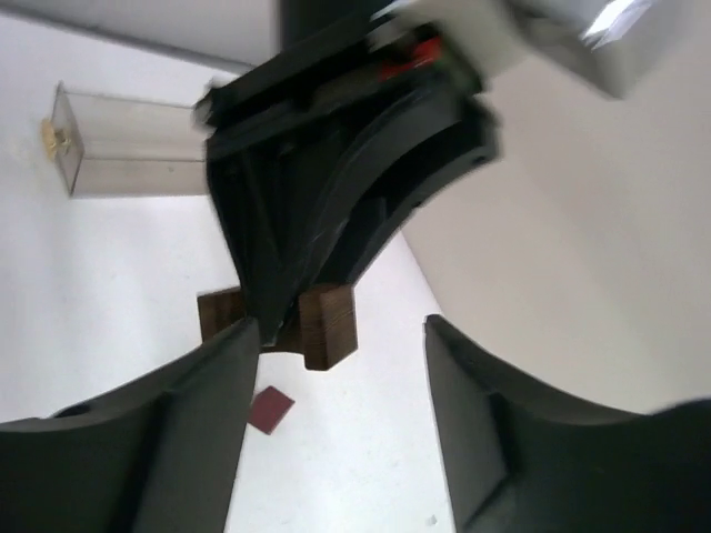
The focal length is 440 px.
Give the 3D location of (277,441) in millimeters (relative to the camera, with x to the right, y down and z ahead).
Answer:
(-76, 161, 411)

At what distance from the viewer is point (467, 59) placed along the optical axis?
0.15 metres

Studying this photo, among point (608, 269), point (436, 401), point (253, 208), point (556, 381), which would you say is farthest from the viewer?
point (556, 381)

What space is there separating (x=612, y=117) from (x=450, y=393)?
47.4cm

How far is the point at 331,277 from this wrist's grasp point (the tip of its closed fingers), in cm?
4.7

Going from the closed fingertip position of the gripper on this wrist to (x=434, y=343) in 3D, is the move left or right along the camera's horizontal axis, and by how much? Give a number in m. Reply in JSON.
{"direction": "right", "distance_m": 0.029}

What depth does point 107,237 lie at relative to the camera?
411 millimetres

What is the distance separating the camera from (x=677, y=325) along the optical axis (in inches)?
17.42

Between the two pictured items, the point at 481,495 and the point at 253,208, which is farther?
the point at 253,208

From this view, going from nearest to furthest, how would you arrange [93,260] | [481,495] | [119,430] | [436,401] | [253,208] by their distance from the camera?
[119,430], [481,495], [436,401], [253,208], [93,260]

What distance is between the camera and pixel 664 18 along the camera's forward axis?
106 mm

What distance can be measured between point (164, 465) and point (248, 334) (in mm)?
61

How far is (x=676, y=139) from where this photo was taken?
0.43m

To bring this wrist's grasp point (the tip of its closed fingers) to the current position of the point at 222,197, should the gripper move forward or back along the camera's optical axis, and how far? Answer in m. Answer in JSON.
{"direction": "forward", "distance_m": 0.026}

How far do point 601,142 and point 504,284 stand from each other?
0.20m

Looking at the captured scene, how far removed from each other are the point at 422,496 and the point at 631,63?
0.47 metres

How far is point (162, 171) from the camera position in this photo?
0.44 meters

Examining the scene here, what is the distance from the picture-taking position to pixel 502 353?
0.59 metres

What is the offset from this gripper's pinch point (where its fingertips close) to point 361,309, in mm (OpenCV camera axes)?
(10, 32, 419)

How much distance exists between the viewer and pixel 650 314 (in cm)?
45.9

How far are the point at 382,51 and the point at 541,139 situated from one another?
1.495ft

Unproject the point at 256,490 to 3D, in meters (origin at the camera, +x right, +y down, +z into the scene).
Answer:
(-0.088, 0.191, 0.377)

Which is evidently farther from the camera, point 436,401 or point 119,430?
point 436,401

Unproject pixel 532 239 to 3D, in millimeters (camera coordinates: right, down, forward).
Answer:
(219, -38, 548)

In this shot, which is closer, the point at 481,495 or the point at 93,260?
the point at 481,495

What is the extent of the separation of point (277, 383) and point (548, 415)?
1.322ft

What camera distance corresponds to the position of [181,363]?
0.10m
